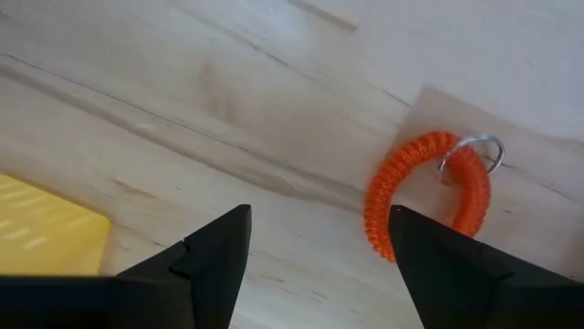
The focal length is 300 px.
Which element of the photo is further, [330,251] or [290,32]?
[330,251]

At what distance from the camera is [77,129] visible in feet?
0.421

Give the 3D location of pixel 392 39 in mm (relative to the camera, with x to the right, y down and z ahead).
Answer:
(37, -46, 108)

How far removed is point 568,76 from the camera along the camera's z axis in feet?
0.349

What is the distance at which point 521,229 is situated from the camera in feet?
0.405

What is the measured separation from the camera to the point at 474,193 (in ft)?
0.382

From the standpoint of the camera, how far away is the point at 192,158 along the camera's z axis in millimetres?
127

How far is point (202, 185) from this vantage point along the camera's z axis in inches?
5.14

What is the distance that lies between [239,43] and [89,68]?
0.064 metres

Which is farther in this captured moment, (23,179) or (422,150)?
(23,179)

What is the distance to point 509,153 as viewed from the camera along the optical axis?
0.115m

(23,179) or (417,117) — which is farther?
(23,179)

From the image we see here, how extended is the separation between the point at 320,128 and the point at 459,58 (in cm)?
5.7

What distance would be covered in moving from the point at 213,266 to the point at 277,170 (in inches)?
2.39

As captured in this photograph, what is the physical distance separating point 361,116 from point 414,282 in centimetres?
6.2

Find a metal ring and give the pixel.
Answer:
[498, 143]

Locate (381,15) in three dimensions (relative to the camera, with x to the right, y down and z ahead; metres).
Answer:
(0.032, -0.054, 0.106)

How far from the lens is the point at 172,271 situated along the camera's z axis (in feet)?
0.198
